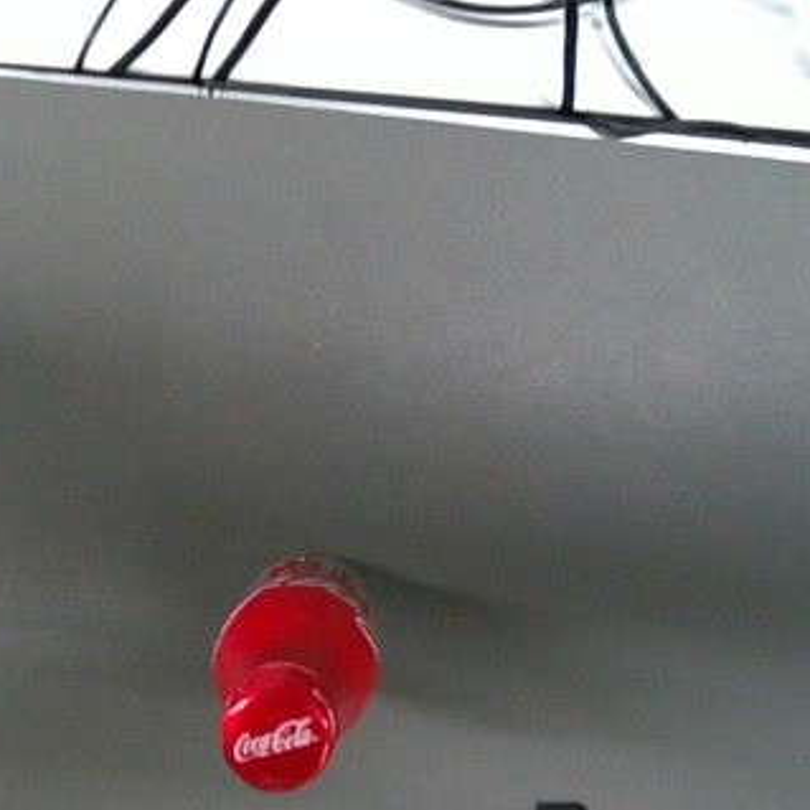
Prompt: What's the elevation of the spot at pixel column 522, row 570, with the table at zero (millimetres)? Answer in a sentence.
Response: The spot at pixel column 522, row 570 is 0 mm above the table.

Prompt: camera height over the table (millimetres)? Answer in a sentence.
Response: The camera is 408 mm above the table.

